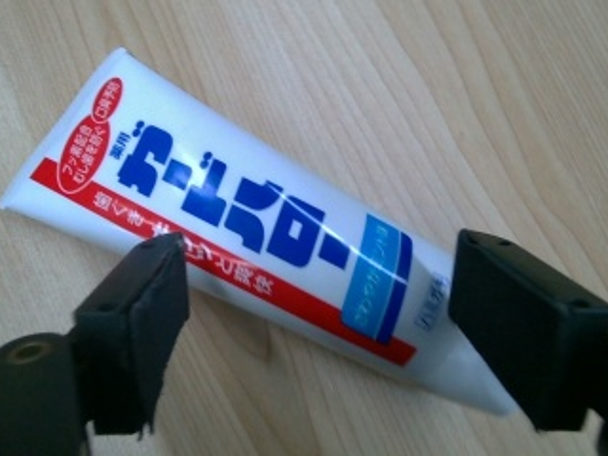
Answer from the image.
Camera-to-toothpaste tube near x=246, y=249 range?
approximately 4.3 inches
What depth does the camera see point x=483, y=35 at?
approximately 6.7 inches
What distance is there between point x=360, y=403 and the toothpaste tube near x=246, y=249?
approximately 2.8 inches
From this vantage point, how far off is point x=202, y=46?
approximately 5.7 inches
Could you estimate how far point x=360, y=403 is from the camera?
approximately 5.6 inches
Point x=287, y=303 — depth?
approximately 4.4 inches
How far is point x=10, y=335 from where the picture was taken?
approximately 4.7 inches
